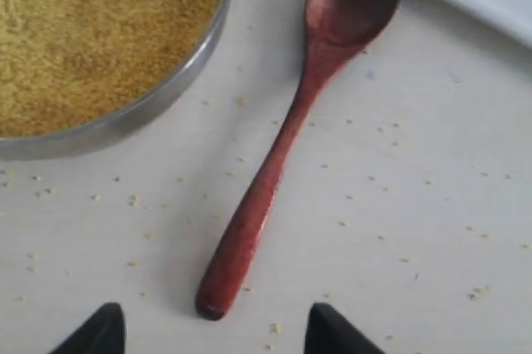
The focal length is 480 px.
[request] How far left/right, up/down and in/out from the fingertips is the wooden spoon @ column 341, row 24?
A: left by 59 millimetres, then down by 75 millimetres, then forward by 137 millimetres
B: left by 59 millimetres, then up by 75 millimetres, then forward by 137 millimetres
C: right by 59 millimetres, then down by 75 millimetres, then forward by 137 millimetres
D: right by 59 millimetres, then up by 75 millimetres, then forward by 137 millimetres
[reply] D
[request] How far left/right, up/down and in/out from the fingertips is the metal bowl @ column 98, row 133?
A: right by 36 millimetres, then down by 43 millimetres, then forward by 44 millimetres
B: right by 36 millimetres, then up by 43 millimetres, then forward by 44 millimetres
C: left by 36 millimetres, then down by 43 millimetres, then forward by 44 millimetres
D: left by 36 millimetres, then up by 43 millimetres, then forward by 44 millimetres
[reply] D
[request] How far left/right, up/down and in/out from the fingertips is the white tray @ column 509, row 14?
A: left by 137 millimetres, then up by 79 millimetres, then forward by 139 millimetres
B: right by 137 millimetres, then up by 79 millimetres, then forward by 139 millimetres
C: right by 137 millimetres, then down by 79 millimetres, then forward by 139 millimetres
D: left by 137 millimetres, then down by 79 millimetres, then forward by 139 millimetres
[reply] B
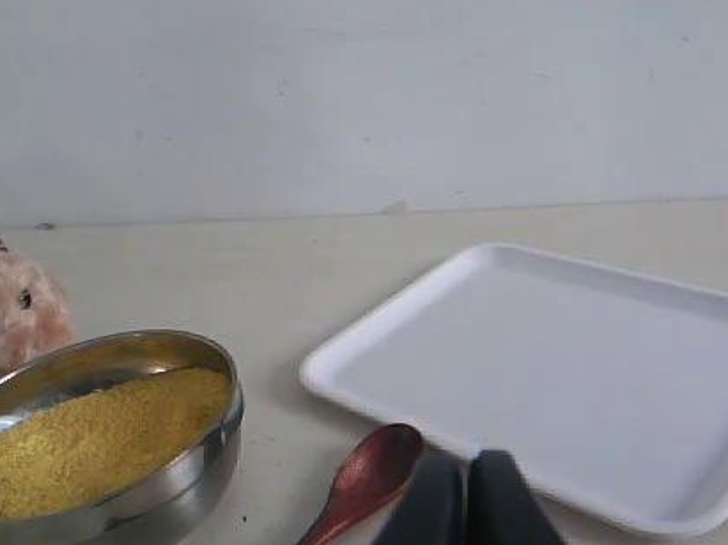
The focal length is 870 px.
[request] How far left/right, up/down and in/out from the fingertips is the metal bowl @ column 92, row 540?
A: left by 149 millimetres, then up by 150 millimetres, then forward by 196 millimetres
B: left by 149 millimetres, then down by 150 millimetres, then forward by 196 millimetres
C: right by 149 millimetres, then up by 150 millimetres, then forward by 196 millimetres
D: right by 149 millimetres, then down by 150 millimetres, then forward by 196 millimetres
[reply] B
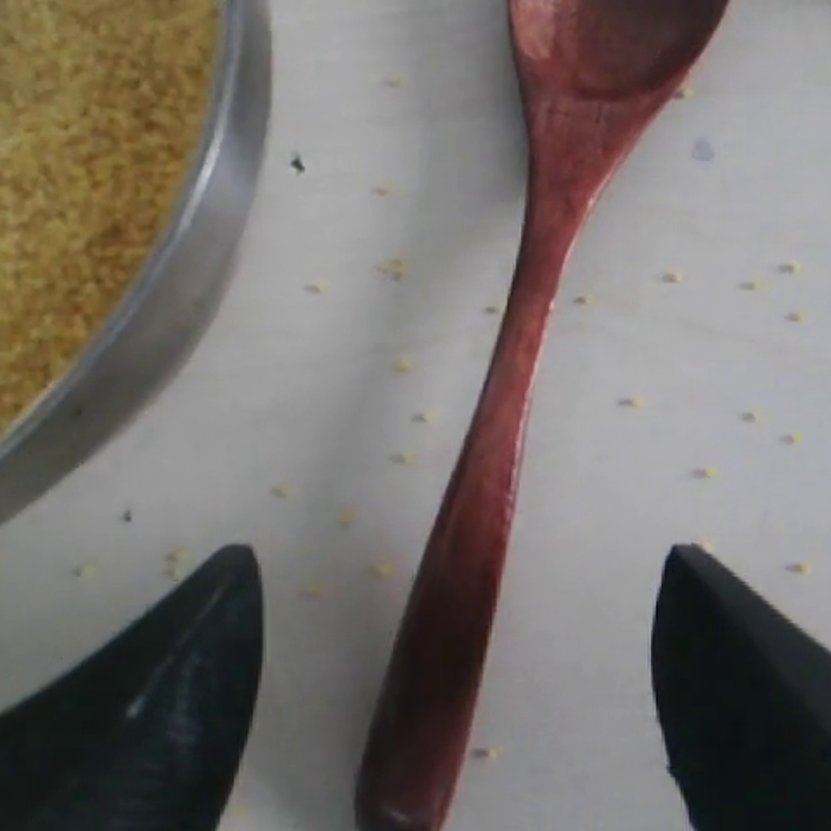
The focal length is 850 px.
[request] How far left/right, up/down and in/out from the fingertips is the wooden spoon @ column 601, row 64?
A: right by 27 millimetres, then down by 71 millimetres, then forward by 69 millimetres
B: left by 27 millimetres, then up by 71 millimetres, then forward by 69 millimetres
C: left by 27 millimetres, then down by 71 millimetres, then forward by 69 millimetres
D: right by 27 millimetres, then up by 71 millimetres, then forward by 69 millimetres
[reply] D
